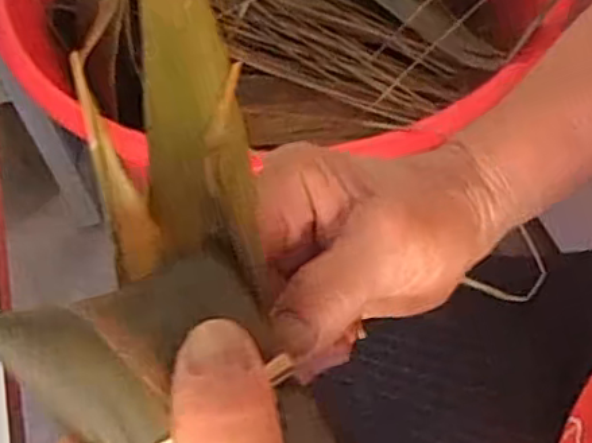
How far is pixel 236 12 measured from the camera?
0.775 metres

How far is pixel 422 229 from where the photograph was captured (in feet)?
0.811

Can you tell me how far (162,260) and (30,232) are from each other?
33.62 inches

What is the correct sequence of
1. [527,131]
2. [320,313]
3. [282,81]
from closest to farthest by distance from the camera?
1. [320,313]
2. [527,131]
3. [282,81]

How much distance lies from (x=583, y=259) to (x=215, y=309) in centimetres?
36.2

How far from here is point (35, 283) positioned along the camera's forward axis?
3.409ft

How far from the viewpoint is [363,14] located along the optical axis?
2.416ft

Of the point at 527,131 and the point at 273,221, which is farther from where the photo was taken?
the point at 527,131

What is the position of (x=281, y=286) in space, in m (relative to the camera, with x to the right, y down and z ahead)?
(-0.004, 0.020, 0.257)

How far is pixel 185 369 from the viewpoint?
18.8 centimetres

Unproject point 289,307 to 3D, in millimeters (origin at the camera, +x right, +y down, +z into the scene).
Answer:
(-2, 26, 249)

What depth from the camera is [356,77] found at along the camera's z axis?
73.1cm

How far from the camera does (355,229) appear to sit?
24.9cm

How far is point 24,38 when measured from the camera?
730 millimetres

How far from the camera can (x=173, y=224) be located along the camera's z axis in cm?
23.9

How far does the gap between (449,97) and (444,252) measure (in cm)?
48.9

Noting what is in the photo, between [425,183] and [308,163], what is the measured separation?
4.1 centimetres

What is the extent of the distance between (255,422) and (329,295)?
0.067 metres

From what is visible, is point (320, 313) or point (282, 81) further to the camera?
point (282, 81)

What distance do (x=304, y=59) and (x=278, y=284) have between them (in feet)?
1.727

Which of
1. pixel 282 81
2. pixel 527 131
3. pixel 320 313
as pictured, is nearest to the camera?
pixel 320 313

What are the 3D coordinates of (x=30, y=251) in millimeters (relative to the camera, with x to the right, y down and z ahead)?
(-340, 35, 1034)
